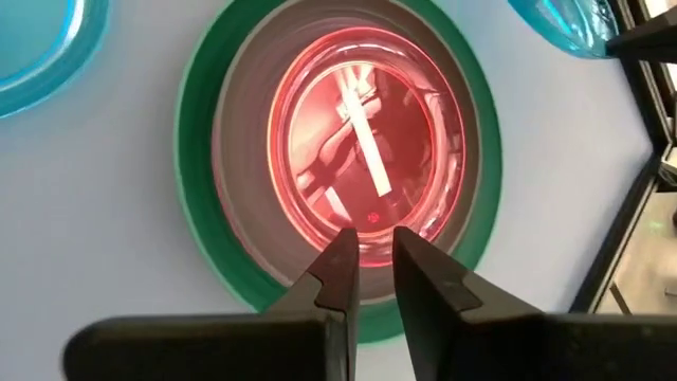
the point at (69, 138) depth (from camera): 181 mm
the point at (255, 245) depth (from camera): 192 mm
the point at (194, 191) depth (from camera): 182 mm
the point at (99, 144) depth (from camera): 188 mm
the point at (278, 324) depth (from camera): 35 mm
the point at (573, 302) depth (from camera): 417 mm
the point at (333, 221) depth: 227 mm
